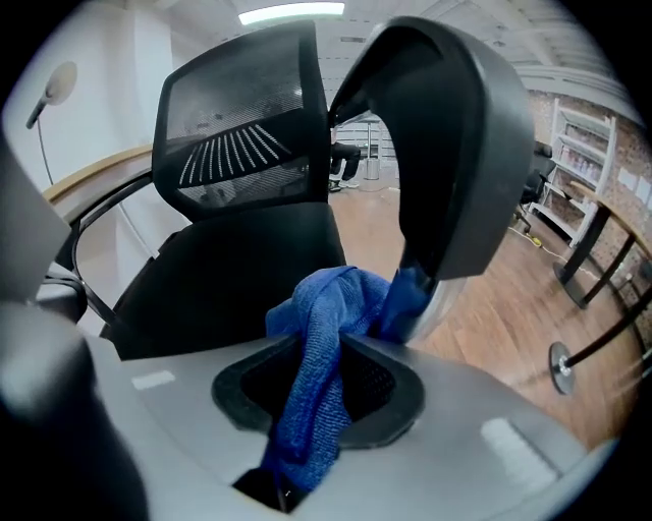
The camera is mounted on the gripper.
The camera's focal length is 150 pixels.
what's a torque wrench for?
It tightens a bolt or nut to a set torque so it's neither too loose nor too tight.

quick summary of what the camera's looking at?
A fisheye view of a room with a mesh-backed office chair, a cloth close to the camera, and white shelves in the background.

For this image, determine the depth of the point at x=304, y=221. In cm, please. Tell me briefly.
About 33.6 centimetres.

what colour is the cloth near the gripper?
The cloth is blue.

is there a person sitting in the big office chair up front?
No, it's empty.

Seen from the camera, which is farther off, the point at x=292, y=170 or the blue cloth at x=311, y=377? Answer in a sentence.
The point at x=292, y=170 is the farther one.

What's the distance to the point at x=310, y=245 from the camera position in cm? Tell me briefly.
Close to 27.6 centimetres.

